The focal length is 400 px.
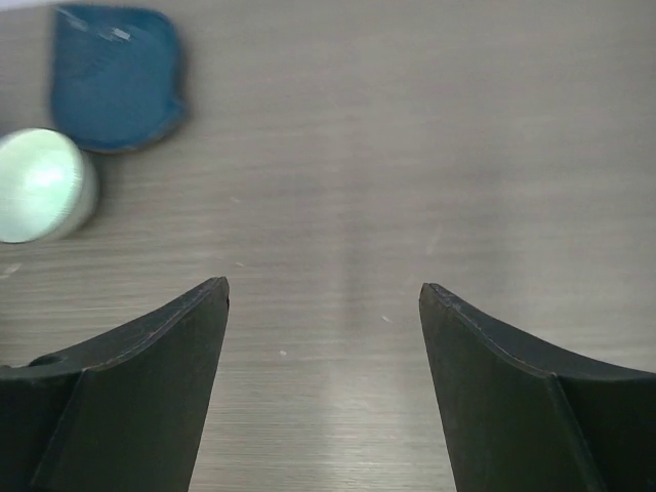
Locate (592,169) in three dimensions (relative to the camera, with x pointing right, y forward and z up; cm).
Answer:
(22.5, 33.9, 6.5)

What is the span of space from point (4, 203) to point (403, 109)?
393mm

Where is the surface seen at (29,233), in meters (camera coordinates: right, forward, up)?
(-0.286, 0.378, 0.012)

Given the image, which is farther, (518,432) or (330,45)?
(330,45)

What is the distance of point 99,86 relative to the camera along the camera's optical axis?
420 mm

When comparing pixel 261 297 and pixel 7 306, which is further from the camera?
pixel 7 306

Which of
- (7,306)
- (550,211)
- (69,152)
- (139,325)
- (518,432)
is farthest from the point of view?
(7,306)

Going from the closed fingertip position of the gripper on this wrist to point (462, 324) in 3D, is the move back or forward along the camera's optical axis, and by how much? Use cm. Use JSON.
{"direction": "back", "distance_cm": 4.6}

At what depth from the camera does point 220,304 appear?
14.2 centimetres

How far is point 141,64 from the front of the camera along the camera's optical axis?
0.416 metres

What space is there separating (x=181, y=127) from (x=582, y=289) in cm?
40.2

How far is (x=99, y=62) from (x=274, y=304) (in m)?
0.324

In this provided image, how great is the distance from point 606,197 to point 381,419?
263 mm

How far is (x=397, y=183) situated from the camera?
0.365 meters

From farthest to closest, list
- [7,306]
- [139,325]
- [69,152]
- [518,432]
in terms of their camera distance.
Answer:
[7,306], [69,152], [139,325], [518,432]

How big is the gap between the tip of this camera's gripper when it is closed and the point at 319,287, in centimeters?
21.0

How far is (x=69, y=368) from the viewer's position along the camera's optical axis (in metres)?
0.067

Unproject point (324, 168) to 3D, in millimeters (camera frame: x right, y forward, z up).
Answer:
(-5, 380, 73)

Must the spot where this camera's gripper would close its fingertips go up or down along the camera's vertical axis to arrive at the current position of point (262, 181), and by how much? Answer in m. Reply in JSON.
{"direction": "up", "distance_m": 0.079}

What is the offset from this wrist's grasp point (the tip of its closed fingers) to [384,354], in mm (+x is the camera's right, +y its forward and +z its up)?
(49, 188, -73)

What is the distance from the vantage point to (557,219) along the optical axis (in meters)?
0.336

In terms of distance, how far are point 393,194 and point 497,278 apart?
0.115m

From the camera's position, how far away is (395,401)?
329 millimetres

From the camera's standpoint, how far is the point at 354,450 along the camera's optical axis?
0.327m

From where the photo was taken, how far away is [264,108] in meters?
0.403

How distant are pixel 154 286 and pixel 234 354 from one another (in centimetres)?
10.5

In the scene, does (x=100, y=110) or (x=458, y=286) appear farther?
(x=100, y=110)
